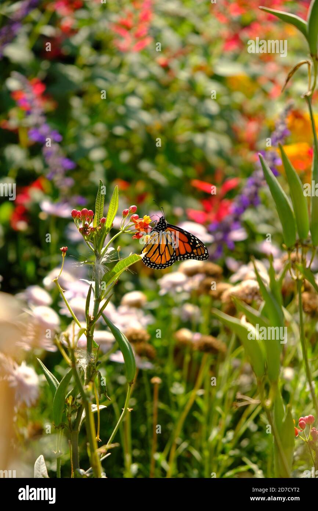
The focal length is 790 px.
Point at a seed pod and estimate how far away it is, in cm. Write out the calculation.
Position in the image: (281, 205)
Endpoints: (260, 154), (294, 244)
Span in the image = √((294 − 260)² + (244 − 154)²) = 96 px
Actual span ≈ 7.4 cm
Depth = focal length × actual span ÷ span in the image = 790 × 7.4 ÷ 96 = 60.9 cm
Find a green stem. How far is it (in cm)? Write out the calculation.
Position in the image: (185, 413)
Endpoints: (167, 476), (206, 353)
Span in the image = √((206 − 167)² + (476 − 353)²) = 129 px
Actual span ≈ 14.3 cm
Depth = focal length × actual span ÷ span in the image = 790 × 14.3 ÷ 129 = 87.6 cm
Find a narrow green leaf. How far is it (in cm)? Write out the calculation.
Position in the image: (274, 322)
Endpoints: (253, 261), (276, 380)
Span in the image = √((276 − 253)² + (380 − 261)²) = 121 px
Actual span ≈ 9.1 cm
Depth = focal length × actual span ÷ span in the image = 790 × 9.1 ÷ 121 = 59.4 cm
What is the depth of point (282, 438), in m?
0.603
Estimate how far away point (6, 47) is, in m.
1.287
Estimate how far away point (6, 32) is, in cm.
129.0
